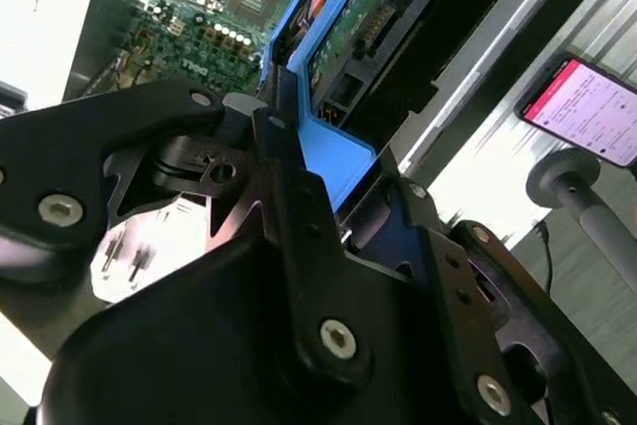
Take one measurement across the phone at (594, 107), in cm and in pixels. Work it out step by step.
Actual span ≈ 8.2 cm
Endpoints: (575, 146), (611, 75)
Span in pixels = √((611 - 575)² + (146 - 75)²) = 80 px
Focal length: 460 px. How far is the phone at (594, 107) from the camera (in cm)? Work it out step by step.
Depth = focal length × actual span / span in pixels = 460 × 8.2 / 80 = 47.1 cm
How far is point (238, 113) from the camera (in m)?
0.12
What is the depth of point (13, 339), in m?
0.06
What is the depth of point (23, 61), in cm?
30.1
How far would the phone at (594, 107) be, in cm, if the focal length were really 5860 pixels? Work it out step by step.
Depth = focal length × actual span / span in pixels = 5860 × 8.2 / 80 = 600.6 cm
